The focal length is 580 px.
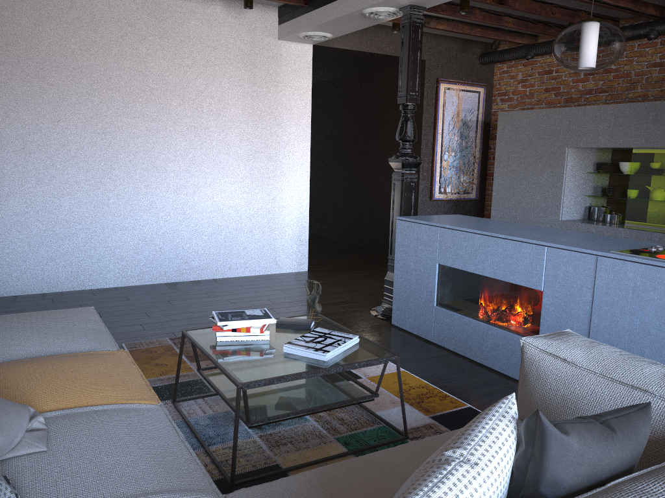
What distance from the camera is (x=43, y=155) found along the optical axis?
4.93m

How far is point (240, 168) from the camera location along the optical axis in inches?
230

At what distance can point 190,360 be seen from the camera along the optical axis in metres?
3.52

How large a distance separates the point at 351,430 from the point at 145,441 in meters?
1.17

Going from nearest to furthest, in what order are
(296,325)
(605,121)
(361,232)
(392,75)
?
(296,325)
(605,121)
(392,75)
(361,232)

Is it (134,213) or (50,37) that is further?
(134,213)

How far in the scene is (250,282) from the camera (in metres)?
5.76

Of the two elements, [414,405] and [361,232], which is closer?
[414,405]

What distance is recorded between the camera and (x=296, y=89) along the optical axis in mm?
6002

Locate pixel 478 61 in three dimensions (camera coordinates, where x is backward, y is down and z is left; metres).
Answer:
(-7.17, -2.38, -1.81)

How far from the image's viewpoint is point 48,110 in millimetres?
4894

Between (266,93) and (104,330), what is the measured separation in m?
3.54

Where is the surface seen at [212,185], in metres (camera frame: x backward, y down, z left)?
(-5.71, -0.67, 1.20)

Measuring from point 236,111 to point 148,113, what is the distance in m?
0.85

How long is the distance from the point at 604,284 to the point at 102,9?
456cm

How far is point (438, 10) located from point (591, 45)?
2734mm

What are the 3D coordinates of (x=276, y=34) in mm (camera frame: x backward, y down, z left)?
(-5802, -2200, 559)

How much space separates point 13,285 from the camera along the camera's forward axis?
497 cm

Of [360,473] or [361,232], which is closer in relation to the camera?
[360,473]

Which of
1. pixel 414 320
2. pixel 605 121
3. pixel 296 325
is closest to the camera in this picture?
pixel 296 325

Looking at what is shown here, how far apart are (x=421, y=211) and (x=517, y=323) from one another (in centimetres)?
385

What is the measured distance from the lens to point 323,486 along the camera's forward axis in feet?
5.12

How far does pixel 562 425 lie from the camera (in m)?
1.17
